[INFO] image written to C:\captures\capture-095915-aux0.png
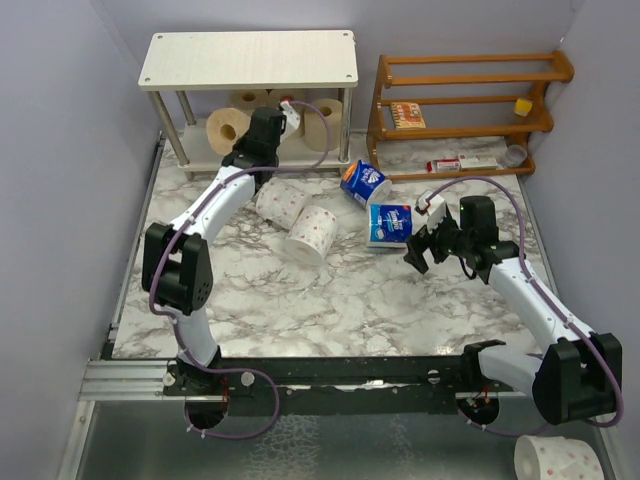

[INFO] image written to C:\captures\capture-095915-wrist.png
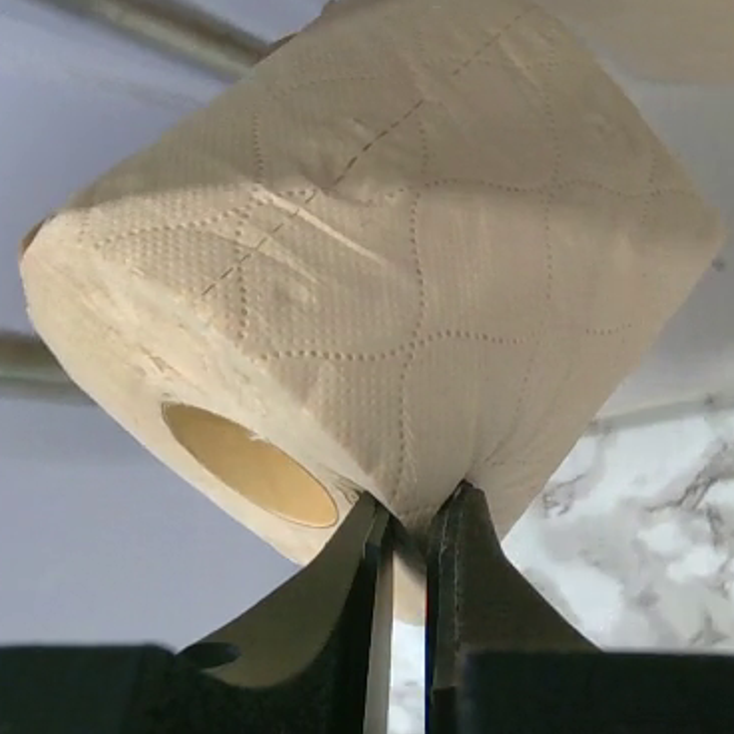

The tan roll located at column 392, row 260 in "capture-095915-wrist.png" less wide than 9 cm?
nope
